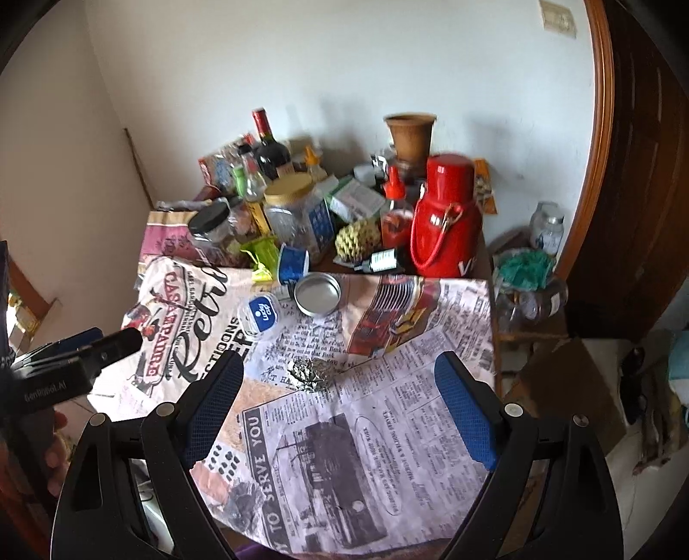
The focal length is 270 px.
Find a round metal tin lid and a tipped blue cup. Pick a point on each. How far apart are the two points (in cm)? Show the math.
Round metal tin lid: at (318, 294), depth ≈ 43.1 cm
Tipped blue cup: at (293, 263), depth ≈ 43.9 cm
Difference across the image ≈ 6.6 cm
Depth difference = 43.9 - 43.1 = 0.8 cm
Straight-line distance = √(difference across the image² + depth difference²) = √(6.6² + 0.8²) = 6.6 cm
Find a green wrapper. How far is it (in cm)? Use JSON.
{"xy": [262, 255], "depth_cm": 46.1}
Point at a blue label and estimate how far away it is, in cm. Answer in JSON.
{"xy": [259, 312], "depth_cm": 41.1}
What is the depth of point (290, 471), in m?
0.26
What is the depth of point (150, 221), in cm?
60.0
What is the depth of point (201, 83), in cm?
53.6
